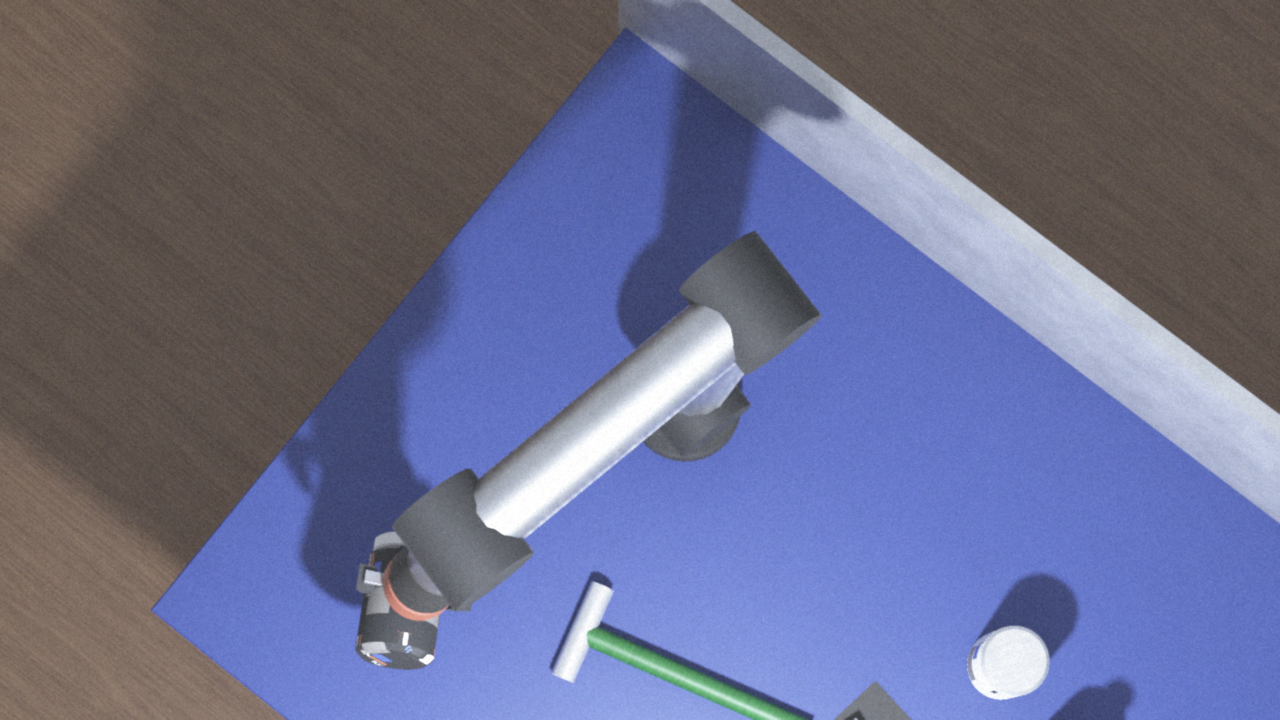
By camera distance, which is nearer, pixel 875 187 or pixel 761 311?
pixel 761 311

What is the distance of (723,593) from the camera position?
9.432 feet

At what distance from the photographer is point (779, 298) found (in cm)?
246.4

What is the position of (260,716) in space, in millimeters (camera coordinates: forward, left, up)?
(3553, 521, -489)

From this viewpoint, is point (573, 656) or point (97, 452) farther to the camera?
point (97, 452)

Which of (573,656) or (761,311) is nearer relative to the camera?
(761,311)

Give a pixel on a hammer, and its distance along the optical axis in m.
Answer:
(651, 662), 2.836 m

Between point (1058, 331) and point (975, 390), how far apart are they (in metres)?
0.13

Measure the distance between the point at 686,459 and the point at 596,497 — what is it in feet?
0.36

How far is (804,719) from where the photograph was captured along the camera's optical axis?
283.3 cm

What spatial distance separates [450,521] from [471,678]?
17.07 inches

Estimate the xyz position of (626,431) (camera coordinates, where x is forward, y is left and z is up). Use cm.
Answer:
(247.9, 1.3, -6.8)

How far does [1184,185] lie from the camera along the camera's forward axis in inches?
145.49

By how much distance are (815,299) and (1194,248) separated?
95.7cm

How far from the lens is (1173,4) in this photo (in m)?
3.74

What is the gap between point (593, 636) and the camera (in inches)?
111.80

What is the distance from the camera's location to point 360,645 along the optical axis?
2679mm

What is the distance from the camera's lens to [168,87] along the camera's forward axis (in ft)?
12.14
